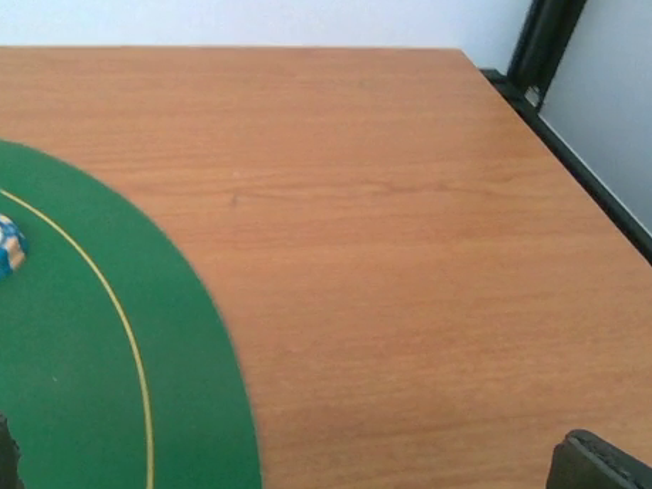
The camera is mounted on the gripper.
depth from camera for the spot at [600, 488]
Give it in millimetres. Around 79 mm.
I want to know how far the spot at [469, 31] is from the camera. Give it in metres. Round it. Maybe 0.48 m.
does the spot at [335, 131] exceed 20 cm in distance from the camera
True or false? True
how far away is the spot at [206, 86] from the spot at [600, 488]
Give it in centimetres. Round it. Around 37 cm.
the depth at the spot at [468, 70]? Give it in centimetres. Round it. About 46 cm from the camera.
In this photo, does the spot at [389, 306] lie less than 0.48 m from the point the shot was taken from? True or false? True
